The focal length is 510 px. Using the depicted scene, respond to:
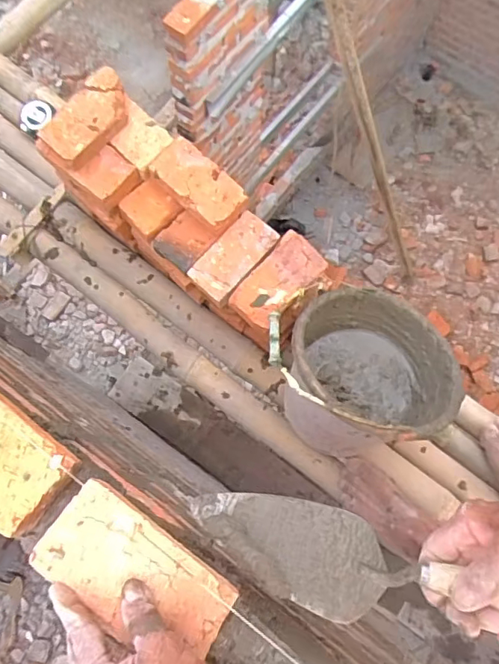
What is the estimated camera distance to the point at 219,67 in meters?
1.876

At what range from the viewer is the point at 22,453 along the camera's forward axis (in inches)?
17.68

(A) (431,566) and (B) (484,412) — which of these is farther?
(B) (484,412)

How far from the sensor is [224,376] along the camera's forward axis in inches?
39.44

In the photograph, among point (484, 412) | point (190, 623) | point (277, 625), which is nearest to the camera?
point (190, 623)

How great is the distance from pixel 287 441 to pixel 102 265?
51.7 cm

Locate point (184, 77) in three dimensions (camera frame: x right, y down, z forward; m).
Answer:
(-0.224, -0.885, 1.782)

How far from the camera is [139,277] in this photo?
1.042 meters

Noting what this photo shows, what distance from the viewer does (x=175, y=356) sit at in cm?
101.4

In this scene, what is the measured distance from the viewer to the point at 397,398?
3.031 ft

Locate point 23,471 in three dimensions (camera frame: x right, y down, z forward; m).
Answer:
(-0.196, 0.121, 0.444)

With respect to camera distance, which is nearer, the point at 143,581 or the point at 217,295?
the point at 143,581

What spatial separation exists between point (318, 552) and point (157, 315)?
0.668m

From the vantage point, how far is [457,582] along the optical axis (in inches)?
15.79

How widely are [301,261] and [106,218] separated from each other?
15.16 inches

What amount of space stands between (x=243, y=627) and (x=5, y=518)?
0.226 metres

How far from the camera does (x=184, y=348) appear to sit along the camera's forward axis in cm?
102.6

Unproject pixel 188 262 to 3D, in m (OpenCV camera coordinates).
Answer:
(-0.105, -0.121, 0.889)

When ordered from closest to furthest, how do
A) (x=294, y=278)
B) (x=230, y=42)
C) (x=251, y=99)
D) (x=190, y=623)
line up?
(x=190, y=623), (x=294, y=278), (x=230, y=42), (x=251, y=99)

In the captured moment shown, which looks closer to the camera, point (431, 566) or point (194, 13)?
point (431, 566)

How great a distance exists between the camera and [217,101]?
205.3 cm

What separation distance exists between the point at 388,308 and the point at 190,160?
1.410ft

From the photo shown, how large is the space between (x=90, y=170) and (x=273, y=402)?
1.773 feet
